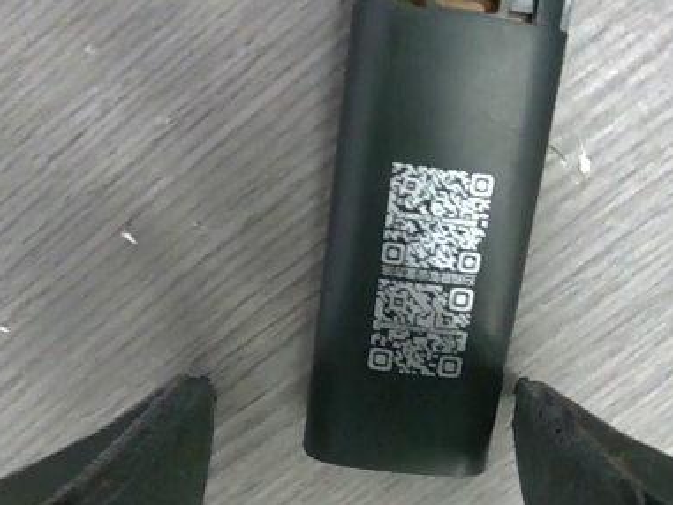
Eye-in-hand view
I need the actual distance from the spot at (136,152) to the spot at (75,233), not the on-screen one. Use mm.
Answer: 21mm
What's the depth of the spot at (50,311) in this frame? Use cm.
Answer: 14.9cm
